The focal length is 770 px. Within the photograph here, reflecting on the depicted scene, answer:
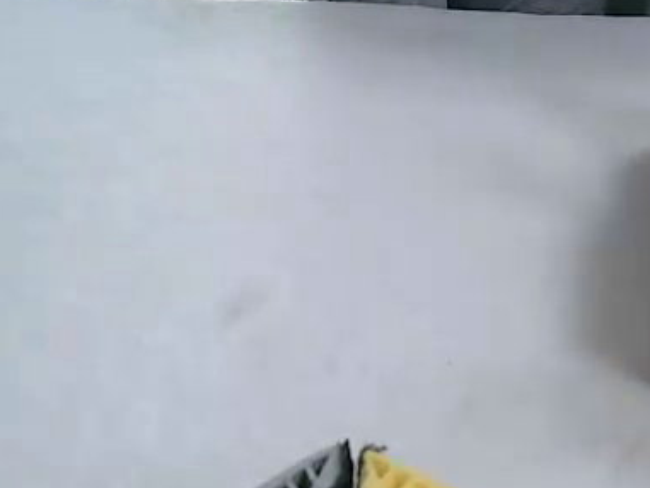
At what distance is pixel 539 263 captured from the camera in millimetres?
317

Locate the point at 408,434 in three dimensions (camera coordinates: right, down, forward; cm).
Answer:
(2.9, 6.6, 26.1)

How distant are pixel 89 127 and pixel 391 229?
6.68 inches

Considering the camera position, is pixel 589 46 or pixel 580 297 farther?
pixel 589 46

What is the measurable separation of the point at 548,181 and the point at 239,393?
17.5 cm

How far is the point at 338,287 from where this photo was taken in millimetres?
319

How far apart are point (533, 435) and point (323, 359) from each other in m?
0.084

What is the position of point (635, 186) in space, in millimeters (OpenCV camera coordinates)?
(144, -27, 349)

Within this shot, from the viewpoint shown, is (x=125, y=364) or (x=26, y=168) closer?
(x=125, y=364)

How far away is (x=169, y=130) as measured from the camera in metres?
0.402

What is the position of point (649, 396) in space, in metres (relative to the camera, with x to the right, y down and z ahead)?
(0.116, 0.054, 0.264)

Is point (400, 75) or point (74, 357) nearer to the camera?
point (74, 357)

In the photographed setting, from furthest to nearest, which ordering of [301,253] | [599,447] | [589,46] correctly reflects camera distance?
[589,46] > [301,253] > [599,447]

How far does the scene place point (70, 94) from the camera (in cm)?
43.1

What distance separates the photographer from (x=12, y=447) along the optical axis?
26.9 cm

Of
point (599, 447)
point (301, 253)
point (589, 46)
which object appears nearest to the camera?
point (599, 447)

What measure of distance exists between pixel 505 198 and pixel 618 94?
0.112 metres

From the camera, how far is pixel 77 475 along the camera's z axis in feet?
0.852

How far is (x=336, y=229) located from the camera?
343 mm

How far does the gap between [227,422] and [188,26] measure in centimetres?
28.7

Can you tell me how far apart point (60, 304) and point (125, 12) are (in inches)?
9.65

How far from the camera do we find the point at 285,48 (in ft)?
1.496

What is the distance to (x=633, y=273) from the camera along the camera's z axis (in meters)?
0.309
